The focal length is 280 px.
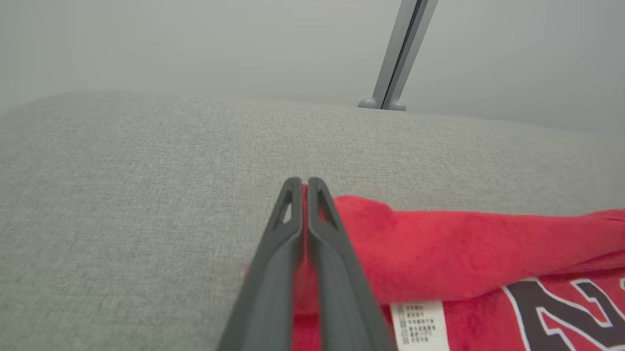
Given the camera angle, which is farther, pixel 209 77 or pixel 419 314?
pixel 209 77

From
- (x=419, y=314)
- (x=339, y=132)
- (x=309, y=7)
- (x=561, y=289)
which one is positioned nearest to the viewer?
(x=419, y=314)

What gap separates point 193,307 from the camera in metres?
0.145

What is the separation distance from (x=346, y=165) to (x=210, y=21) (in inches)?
17.33

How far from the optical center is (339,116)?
1.044ft

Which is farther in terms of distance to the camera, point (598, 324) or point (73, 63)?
point (73, 63)

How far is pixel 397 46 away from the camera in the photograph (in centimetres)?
55.5

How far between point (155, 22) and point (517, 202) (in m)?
0.615

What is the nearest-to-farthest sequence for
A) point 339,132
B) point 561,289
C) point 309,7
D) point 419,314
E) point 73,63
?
point 419,314 < point 561,289 < point 339,132 < point 309,7 < point 73,63

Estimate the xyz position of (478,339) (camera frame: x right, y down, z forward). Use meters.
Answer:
(0.086, 0.085, 0.146)

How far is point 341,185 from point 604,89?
2.591 ft

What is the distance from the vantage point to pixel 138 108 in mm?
295

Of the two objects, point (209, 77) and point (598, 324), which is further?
point (209, 77)

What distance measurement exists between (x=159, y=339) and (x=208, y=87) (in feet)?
1.818

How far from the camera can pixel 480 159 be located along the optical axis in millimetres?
272

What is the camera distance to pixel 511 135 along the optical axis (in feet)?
1.053

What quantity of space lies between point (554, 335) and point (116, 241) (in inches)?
10.02

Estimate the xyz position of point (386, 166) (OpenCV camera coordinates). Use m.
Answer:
(0.064, -0.008, 0.247)

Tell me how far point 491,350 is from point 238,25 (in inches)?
22.45

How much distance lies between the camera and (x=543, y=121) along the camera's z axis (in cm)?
67.8

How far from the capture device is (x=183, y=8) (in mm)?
492

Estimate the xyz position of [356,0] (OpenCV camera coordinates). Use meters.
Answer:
(0.078, -0.313, 0.493)

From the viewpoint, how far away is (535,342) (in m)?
0.148
